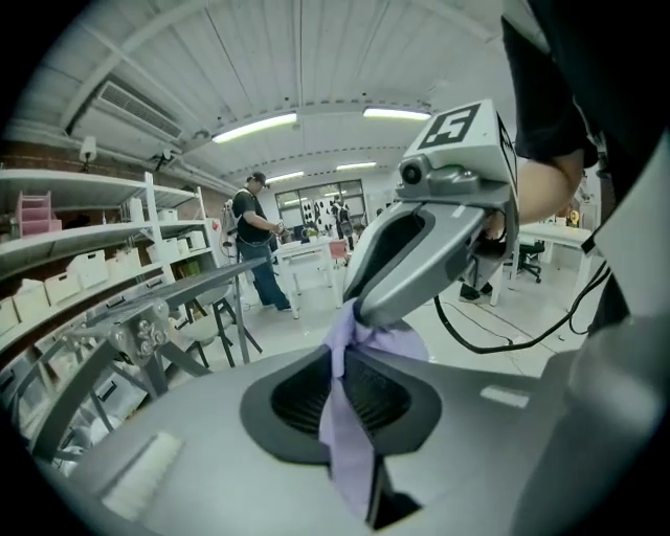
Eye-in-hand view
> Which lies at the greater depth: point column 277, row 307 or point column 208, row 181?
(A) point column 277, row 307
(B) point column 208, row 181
B
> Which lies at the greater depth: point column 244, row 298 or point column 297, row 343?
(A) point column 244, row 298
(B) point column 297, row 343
A
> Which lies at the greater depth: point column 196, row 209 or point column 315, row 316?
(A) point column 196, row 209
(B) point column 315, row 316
A
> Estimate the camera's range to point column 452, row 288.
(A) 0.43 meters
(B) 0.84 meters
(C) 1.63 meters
C
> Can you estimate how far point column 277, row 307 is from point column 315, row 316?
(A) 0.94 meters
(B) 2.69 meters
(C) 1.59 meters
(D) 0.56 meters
D
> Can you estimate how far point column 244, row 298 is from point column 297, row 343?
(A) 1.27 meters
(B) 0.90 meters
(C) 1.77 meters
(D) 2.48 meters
C
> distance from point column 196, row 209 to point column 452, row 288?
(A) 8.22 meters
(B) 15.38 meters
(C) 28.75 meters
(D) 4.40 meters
D
